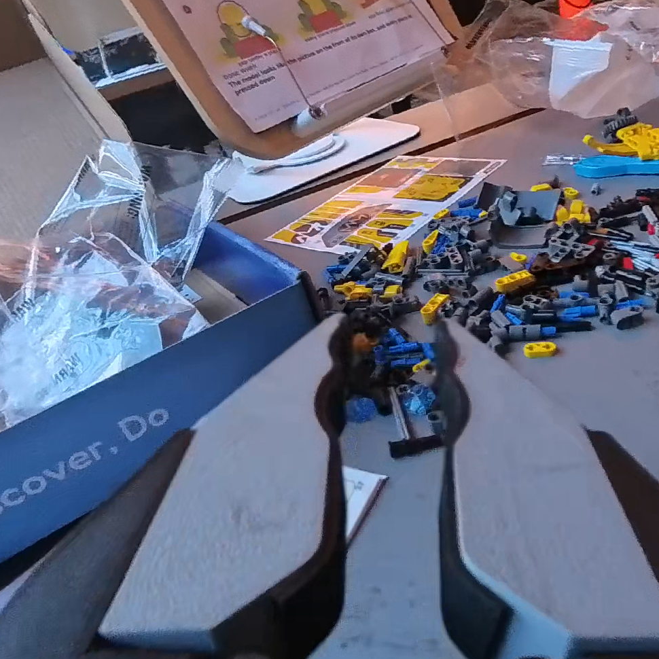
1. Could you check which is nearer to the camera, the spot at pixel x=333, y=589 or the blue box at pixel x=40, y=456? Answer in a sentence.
Of the spot at pixel x=333, y=589 and the blue box at pixel x=40, y=456, the one in front from the camera's view is the spot at pixel x=333, y=589.
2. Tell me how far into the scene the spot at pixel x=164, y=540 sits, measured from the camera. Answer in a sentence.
The spot at pixel x=164, y=540 has a depth from the camera of 76 mm.
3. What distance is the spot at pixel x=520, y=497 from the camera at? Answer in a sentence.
Judging by eye, the spot at pixel x=520, y=497 is 77 mm from the camera.
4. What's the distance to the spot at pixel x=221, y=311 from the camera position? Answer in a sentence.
The estimated depth of the spot at pixel x=221, y=311 from the camera is 388 mm.
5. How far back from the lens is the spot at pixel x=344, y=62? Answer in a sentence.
Measured from the camera, the spot at pixel x=344, y=62 is 523 mm away.
